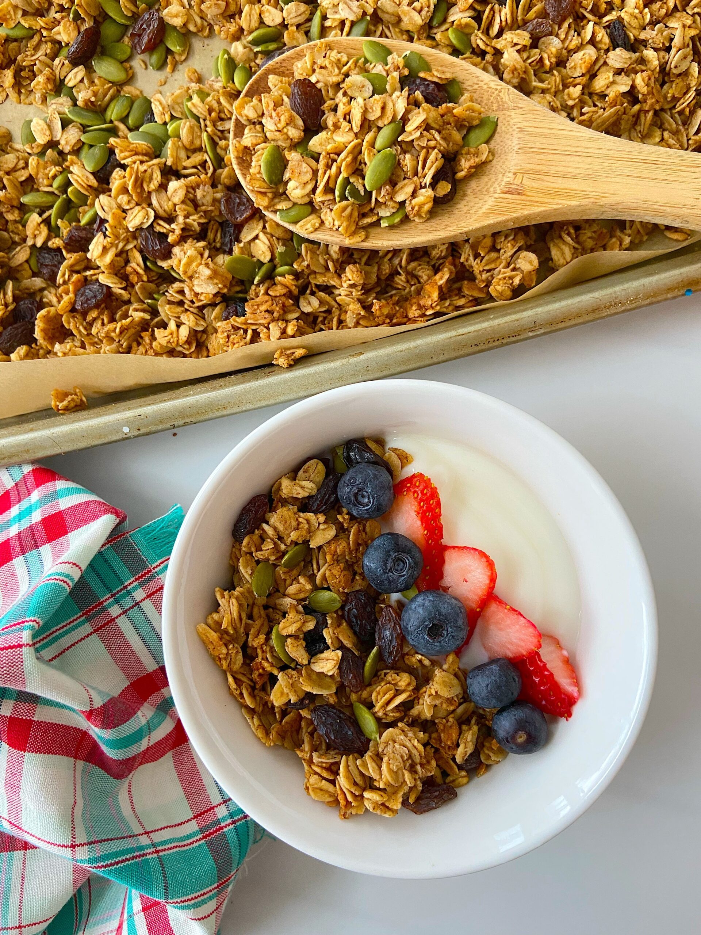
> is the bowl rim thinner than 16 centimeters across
yes
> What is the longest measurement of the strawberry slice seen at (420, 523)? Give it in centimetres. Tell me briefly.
It's about 3.2 centimeters long.
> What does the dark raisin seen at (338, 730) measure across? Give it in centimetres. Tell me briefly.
Looks like 0.9 centimeters.
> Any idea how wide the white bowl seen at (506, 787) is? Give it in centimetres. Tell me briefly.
13.0 centimeters wide.
